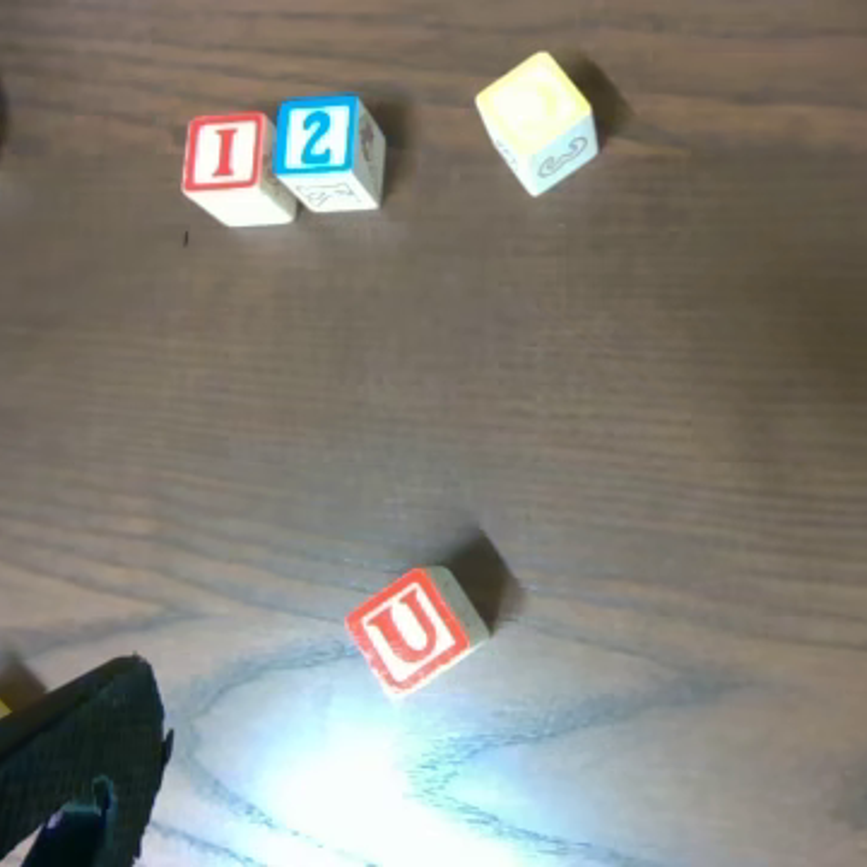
The lateral move that lines the hand up with the white block at (234, 189) is 10.6cm left.
Relative to where the gripper currently aims, the pale block at (331, 155) lies 7.0cm left and 4.6cm up.
The approach depth from the fingertips to the white block at (234, 189) is about 21.4cm.
